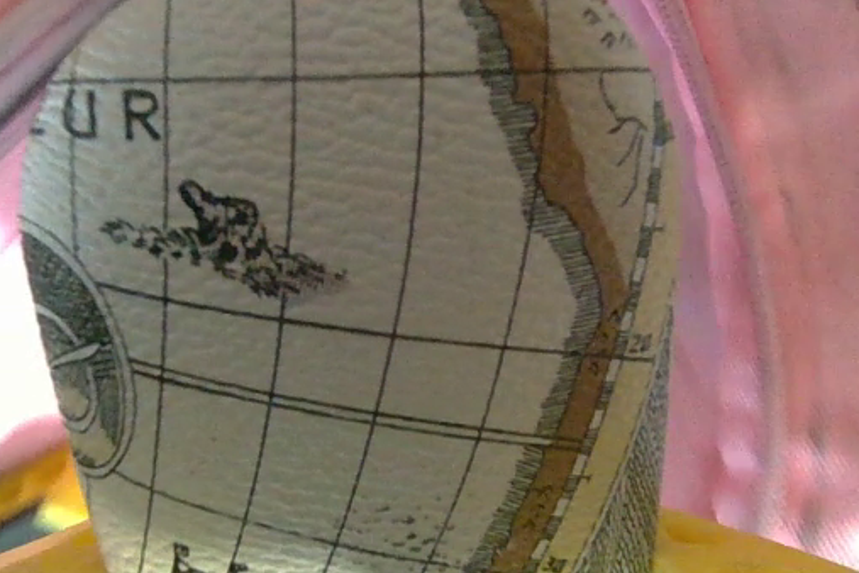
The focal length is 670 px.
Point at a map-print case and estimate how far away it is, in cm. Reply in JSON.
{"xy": [346, 307], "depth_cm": 5.9}
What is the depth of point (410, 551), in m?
0.062
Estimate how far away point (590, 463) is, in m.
0.062
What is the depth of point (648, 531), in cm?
7.0
